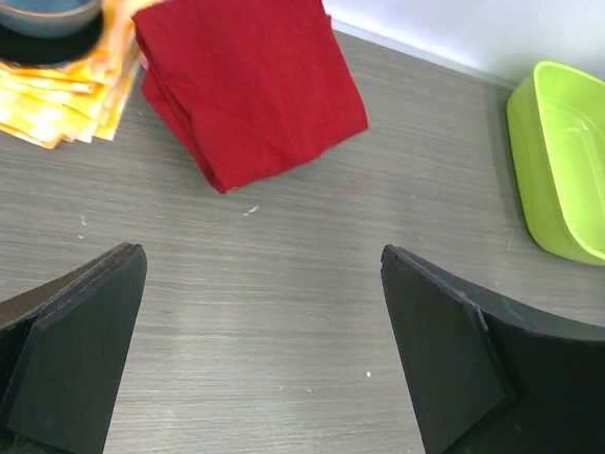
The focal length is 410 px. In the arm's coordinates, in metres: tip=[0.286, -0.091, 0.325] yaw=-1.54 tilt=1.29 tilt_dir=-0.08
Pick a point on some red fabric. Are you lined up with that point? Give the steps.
Red fabric: pixel (248, 82)
Spot straight below the gripper: (156, 332)
Error right in the image ~ 0.055 m
Error up in the image ~ 0.241 m
Image right, in the arm's axes = (cos(yaw), sin(yaw)) = (cos(-1.54), sin(-1.54)) = (0.031, -1.000)
Image up, in the arm's axes = (-sin(yaw), cos(yaw)) = (1.000, 0.031)
Move = error right * image right + error up * image up = 0.055 * (0.031, -1.000) + 0.241 * (1.000, 0.031) = (0.243, -0.048) m
Goal = tip + move = (0.286, -0.091) + (0.243, -0.048) = (0.529, -0.139) m
Length of the move = sqrt(0.243**2 + (-0.048)**2) = 0.248 m
Lined up (within 0.02 m)? 0.248 >= 0.02, so no
